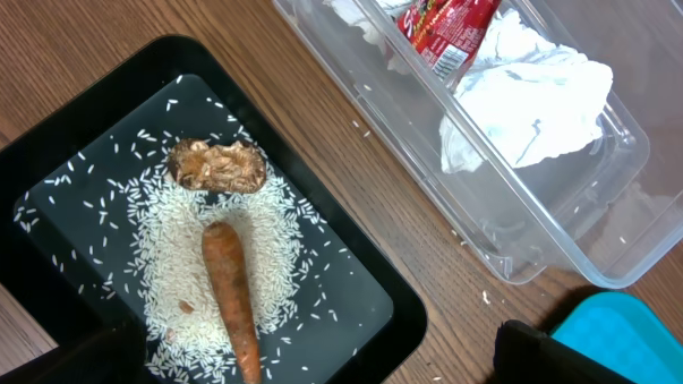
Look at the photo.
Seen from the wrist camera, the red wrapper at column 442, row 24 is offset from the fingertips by 9.3 cm to the right.
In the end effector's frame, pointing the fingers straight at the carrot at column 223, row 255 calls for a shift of 6.4 cm to the left and 6.3 cm down.
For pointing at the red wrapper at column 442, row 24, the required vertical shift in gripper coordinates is up.
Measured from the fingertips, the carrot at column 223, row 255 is 15.9 cm away.
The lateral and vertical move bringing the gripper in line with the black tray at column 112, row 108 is 14.6 cm to the left and 2.1 cm up.
